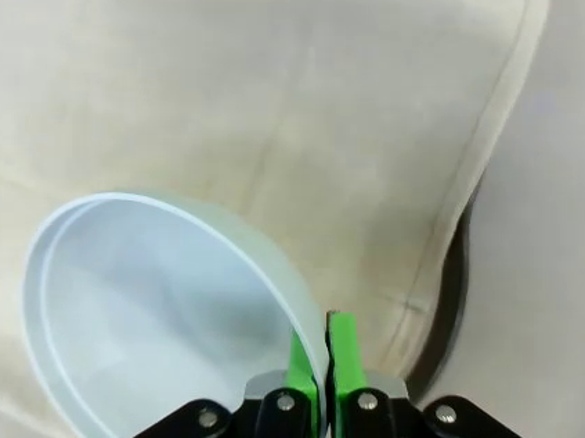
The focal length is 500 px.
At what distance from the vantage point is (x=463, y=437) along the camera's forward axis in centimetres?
9.2

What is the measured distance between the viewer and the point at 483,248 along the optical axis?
23.1 centimetres

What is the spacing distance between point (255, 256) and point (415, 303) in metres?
0.132

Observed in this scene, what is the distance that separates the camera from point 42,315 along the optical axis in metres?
0.168

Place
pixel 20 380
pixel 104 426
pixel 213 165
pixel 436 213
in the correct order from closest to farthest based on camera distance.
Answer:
1. pixel 104 426
2. pixel 436 213
3. pixel 213 165
4. pixel 20 380

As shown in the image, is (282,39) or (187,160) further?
(187,160)

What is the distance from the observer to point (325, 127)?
8.96 inches

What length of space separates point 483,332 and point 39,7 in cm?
29.8

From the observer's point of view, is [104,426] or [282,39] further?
[282,39]

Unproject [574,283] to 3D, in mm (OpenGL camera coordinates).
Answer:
(142, -33, -225)

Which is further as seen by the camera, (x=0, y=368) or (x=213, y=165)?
(x=0, y=368)

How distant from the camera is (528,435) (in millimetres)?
246

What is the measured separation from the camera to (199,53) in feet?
0.759

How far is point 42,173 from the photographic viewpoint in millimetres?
260

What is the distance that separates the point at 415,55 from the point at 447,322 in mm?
118

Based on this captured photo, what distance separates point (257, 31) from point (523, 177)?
0.143 meters

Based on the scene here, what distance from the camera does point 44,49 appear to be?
0.246 metres

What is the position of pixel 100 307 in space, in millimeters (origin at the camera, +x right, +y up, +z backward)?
(-69, -32, -170)

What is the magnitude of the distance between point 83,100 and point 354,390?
0.694 feet

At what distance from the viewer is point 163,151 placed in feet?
0.800

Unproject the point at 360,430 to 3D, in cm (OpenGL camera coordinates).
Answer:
(1.4, -4.4, -9.6)

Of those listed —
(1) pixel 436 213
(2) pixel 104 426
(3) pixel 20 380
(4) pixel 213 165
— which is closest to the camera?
(2) pixel 104 426

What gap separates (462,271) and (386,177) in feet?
0.181
